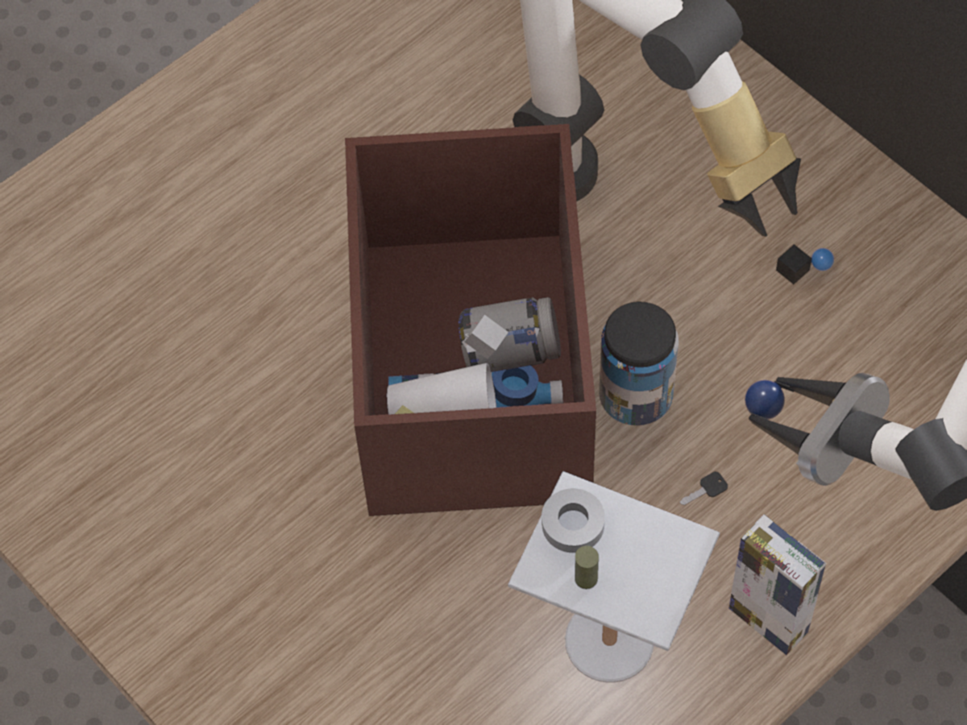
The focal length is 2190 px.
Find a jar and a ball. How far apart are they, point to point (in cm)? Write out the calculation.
Jar: at (522, 335), depth ≈ 247.1 cm
Ball: at (822, 259), depth ≈ 266.7 cm
Difference across the image ≈ 38.0 cm
Depth difference = 266.7 - 247.1 = 19.6 cm
Total distance = √(difference across the image² + depth difference²) = √(38.0² + 19.6²) = 42.8 cm
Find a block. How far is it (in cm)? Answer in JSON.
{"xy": [794, 264], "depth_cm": 266.0}
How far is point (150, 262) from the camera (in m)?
2.72
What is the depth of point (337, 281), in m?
2.70
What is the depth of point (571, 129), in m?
2.63
